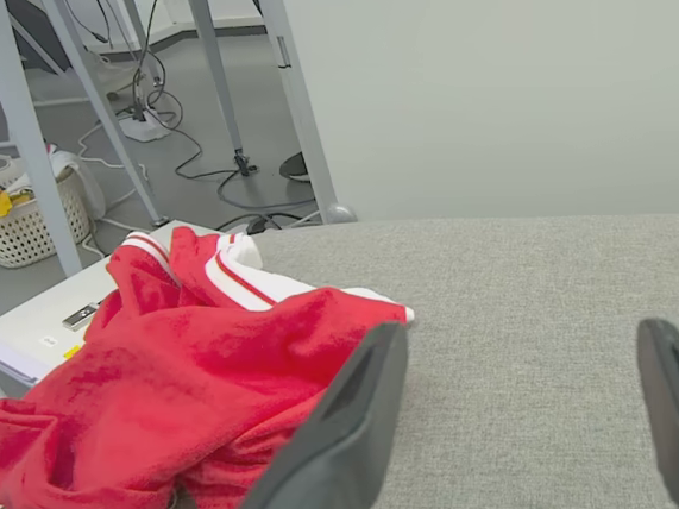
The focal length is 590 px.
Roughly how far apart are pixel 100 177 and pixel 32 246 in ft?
1.234

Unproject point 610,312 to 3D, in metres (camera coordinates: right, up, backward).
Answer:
(0.147, -0.031, -0.296)

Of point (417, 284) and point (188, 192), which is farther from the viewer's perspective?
point (188, 192)

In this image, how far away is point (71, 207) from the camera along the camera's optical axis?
4.308ft

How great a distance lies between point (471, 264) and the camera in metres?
0.374

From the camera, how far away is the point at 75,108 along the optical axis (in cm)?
223.9

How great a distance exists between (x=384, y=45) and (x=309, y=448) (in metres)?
0.586

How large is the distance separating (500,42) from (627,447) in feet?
1.482

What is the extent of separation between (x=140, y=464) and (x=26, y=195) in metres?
1.173

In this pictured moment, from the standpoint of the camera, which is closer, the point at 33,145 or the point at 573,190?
the point at 573,190

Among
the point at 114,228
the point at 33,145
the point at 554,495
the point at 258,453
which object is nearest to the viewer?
the point at 554,495

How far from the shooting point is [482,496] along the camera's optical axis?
0.226 m

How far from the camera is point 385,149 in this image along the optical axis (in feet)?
2.231

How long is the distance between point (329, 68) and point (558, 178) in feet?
0.888

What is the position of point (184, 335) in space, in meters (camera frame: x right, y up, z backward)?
(-0.063, -0.035, -0.266)

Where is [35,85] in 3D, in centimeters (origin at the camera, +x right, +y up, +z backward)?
(-103.0, 58.4, -237.8)

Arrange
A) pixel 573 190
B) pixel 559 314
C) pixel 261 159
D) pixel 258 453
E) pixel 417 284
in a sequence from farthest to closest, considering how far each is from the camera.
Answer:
pixel 261 159, pixel 573 190, pixel 417 284, pixel 559 314, pixel 258 453

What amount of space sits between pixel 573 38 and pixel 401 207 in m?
0.277

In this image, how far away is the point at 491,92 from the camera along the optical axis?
1.949ft

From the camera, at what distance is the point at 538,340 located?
292mm

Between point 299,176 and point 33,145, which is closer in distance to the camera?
point 33,145

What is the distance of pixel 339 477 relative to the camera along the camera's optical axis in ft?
0.260

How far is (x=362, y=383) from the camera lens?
92mm
